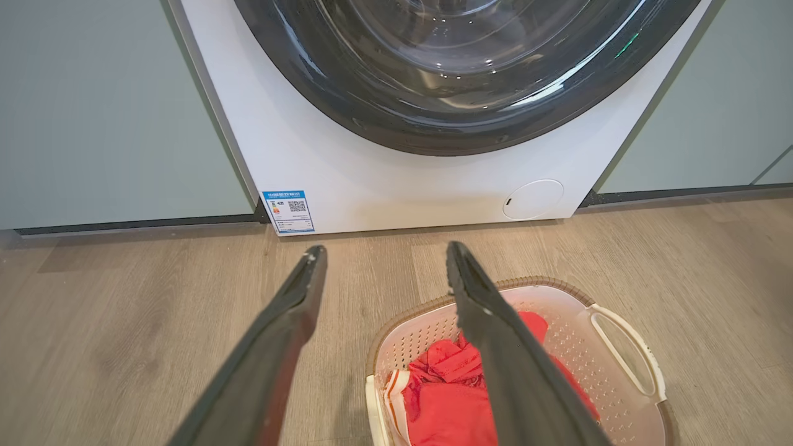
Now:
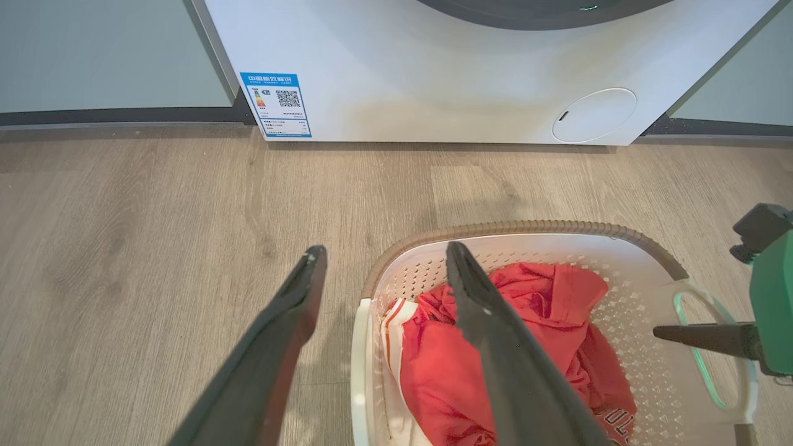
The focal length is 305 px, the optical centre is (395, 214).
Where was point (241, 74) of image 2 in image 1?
[263, 192]
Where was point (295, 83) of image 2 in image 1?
[302, 196]
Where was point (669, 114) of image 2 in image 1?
[595, 191]
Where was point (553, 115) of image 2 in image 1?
[501, 202]
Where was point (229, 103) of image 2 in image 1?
[251, 210]
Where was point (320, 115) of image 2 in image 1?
[321, 215]
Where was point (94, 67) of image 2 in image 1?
[154, 192]
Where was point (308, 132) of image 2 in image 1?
[312, 228]
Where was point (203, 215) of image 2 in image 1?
[227, 299]
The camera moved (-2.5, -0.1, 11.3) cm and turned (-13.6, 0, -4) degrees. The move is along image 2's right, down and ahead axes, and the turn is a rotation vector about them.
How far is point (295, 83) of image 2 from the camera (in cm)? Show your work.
Same point in image 1: (302, 196)
Lens distortion: small
Without the rotation = (302, 196) rotated by (13.6, 0, 4) degrees = (302, 114)
Disparity in y = 114 - 83 = 31 px
Pixels from centre = 114 - 214 = -100 px
Depth = (focal length × move down - pixels from centre × move ahead) / disparity = (305 × (-0.1) - (-100) × 11.3) / 31 = (-30.5 - (-1130)) / 31 = 1099.5 / 31 = 35.5 cm
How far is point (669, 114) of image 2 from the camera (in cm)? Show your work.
Same point in image 1: (595, 191)
Lens distortion: too large to triangulate
Depth ≈ 45.6 cm
